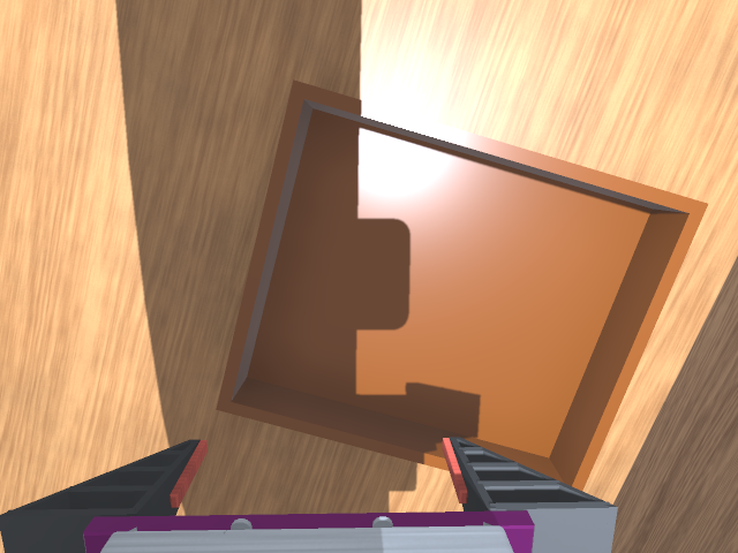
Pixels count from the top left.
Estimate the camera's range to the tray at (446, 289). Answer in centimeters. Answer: 31.0
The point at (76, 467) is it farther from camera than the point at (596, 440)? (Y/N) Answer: Y
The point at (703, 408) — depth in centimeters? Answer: 127.1
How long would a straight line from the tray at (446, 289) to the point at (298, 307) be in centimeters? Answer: 10.0
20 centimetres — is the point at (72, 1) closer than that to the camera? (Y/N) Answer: N
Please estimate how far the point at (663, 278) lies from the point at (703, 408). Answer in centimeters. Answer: 129.7
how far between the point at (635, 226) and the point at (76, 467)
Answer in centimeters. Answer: 42.7
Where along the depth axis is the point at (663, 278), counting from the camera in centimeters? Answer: 26.9
